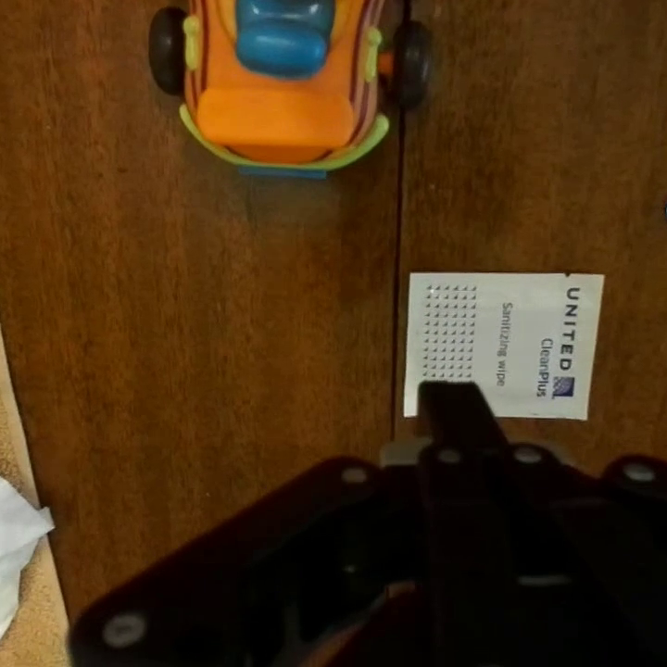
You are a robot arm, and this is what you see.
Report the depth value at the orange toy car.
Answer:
21.1 centimetres.
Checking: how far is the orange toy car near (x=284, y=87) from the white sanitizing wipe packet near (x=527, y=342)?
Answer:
14.6 centimetres.
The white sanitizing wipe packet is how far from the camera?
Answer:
28.6 centimetres.
